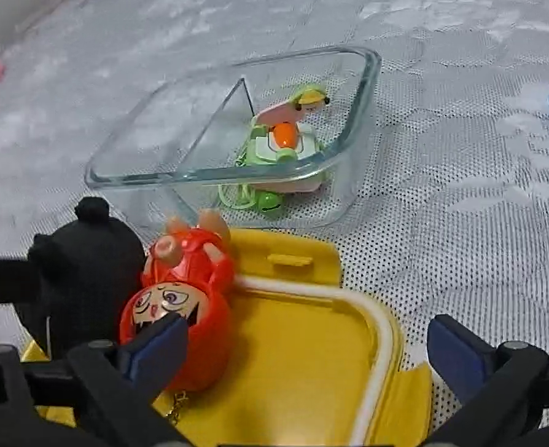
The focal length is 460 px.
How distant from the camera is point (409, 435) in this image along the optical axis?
14.9cm

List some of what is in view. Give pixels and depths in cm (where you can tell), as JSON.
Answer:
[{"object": "bed", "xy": [459, 13], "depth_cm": 39.7}, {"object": "yellow lid", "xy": [306, 353], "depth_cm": 20.6}, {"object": "divided glass dish", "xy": [355, 93]}]

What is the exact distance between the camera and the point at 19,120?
0.623 meters

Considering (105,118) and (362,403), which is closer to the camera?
(362,403)

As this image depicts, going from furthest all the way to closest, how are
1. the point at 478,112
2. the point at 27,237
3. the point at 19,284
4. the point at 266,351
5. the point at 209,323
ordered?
the point at 27,237 → the point at 478,112 → the point at 266,351 → the point at 209,323 → the point at 19,284

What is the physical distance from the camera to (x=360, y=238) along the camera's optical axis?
0.800 ft

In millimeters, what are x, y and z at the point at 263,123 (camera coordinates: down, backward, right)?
(-63, -287, -8)

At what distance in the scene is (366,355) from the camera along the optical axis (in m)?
0.195

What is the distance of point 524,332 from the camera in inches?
6.83

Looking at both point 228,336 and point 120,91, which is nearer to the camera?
point 228,336

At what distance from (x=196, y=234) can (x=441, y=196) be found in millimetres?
137

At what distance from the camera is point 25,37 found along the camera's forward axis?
4.231ft

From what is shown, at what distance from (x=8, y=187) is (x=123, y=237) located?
33.6 cm

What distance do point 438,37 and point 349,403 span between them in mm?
336

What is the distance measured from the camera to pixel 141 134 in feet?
1.388

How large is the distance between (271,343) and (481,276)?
10.7 centimetres

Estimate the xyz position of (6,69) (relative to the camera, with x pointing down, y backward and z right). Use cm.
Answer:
(-39.6, -100.7, -71.4)

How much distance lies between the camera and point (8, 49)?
1.270 meters
